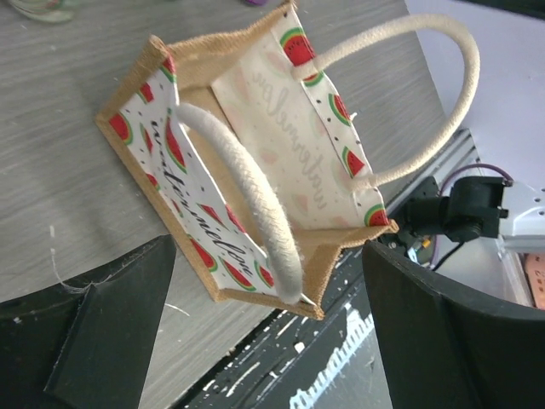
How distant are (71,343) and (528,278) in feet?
3.496

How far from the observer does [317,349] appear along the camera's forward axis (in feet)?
1.419

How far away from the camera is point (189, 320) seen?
343 mm

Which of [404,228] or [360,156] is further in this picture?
[404,228]

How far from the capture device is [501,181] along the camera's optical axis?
17.61 inches

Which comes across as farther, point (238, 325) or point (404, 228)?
point (404, 228)

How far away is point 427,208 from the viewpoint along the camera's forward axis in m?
0.527

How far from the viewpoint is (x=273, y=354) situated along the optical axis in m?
0.396

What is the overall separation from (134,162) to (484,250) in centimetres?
74.5

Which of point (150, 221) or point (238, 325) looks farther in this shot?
point (238, 325)

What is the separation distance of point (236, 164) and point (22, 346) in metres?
0.117

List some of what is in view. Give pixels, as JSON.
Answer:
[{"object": "bag", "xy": [196, 221]}]

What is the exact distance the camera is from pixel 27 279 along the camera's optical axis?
0.269 meters

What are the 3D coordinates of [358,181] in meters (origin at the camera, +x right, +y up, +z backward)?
(0.077, 0.021, -0.296)

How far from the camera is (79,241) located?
29.2cm

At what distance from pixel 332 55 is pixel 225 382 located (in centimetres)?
33.8

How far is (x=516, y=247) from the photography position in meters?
0.778

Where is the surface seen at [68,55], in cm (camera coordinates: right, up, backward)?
(-18.5, 13.7, -30.0)
